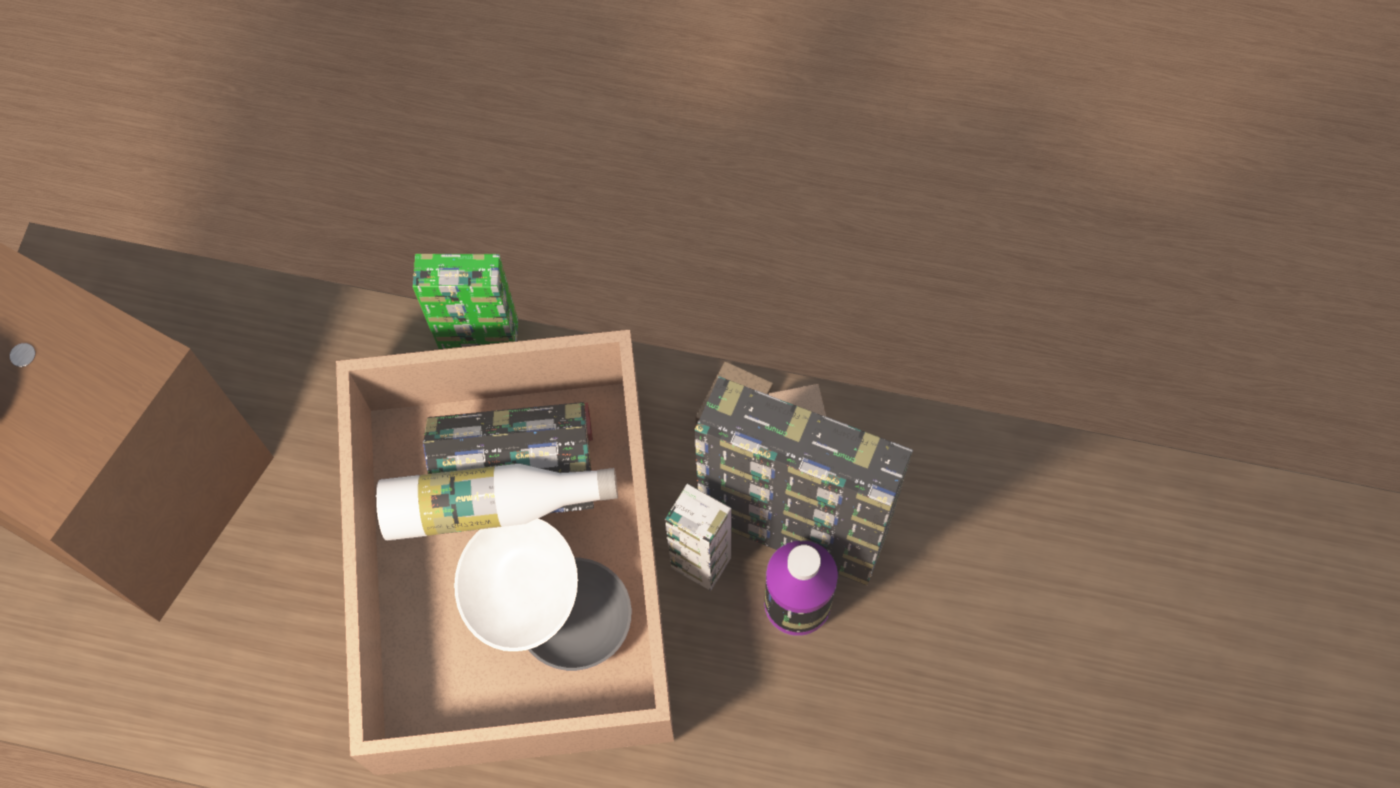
Prompt: what depth is the box at (798, 476) at
Give it in meters. Just the number.
Response: 1.54

Prompt: what depth is the bottle at (483, 498) at
Give it in meters. Just the number.
Response: 1.66

Prompt: what depth is the coin at (22, 355) at
Give it in meters. Just the number.
Response: 1.55

Prompt: what depth is the spot at pixel (396, 284) at
Give it in meters. Just the number.
Response: 2.75

Prompt: what depth is the spot at pixel (437, 318) at
Give it in meters. Just the number.
Response: 1.79

Prompt: what depth is the spot at pixel (494, 479) at
Give it in meters. Just the number.
Response: 1.67

Prompt: Could you check if the spot at pixel (820, 71) is closer to the camera than 6 m?
Response: yep

